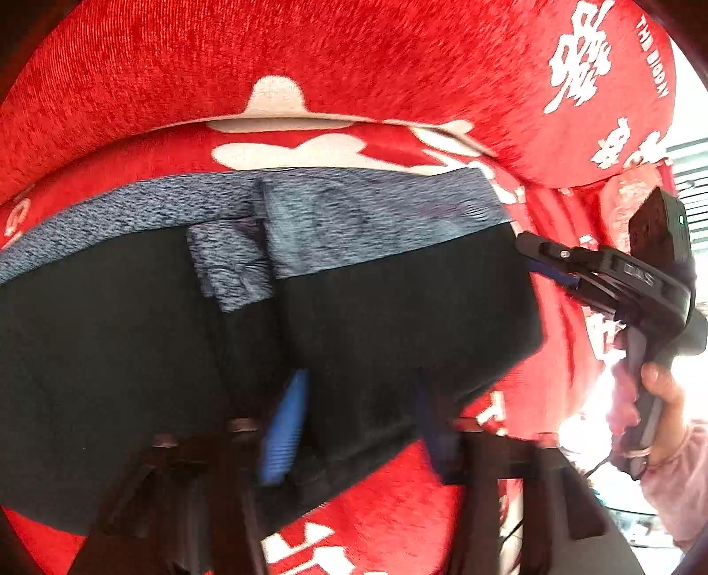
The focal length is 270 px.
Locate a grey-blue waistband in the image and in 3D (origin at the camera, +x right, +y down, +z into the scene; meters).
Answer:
(376,220), at (0.012, -0.047, 0.153)

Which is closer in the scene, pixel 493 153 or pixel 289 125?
pixel 289 125

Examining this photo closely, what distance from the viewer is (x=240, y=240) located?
5.21 inches

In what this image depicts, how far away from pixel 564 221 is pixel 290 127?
1.706 ft

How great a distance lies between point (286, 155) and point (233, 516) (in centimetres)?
21.0

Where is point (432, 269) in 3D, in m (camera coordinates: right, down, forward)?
(0.048, -0.020, 0.166)

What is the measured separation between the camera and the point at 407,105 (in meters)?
0.188

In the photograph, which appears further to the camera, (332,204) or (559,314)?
(559,314)

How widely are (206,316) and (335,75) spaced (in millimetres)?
171

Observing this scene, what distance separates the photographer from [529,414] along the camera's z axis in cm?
24.3

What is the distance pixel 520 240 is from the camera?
0.170 metres

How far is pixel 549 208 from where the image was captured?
39.4cm

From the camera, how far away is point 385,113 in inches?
7.70

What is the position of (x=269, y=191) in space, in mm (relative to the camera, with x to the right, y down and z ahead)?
(-47, -59, 134)

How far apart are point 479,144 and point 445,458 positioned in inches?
13.61

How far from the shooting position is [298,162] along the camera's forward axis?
0.182 meters

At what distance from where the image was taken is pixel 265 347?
0.425 feet

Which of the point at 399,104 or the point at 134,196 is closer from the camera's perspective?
the point at 134,196
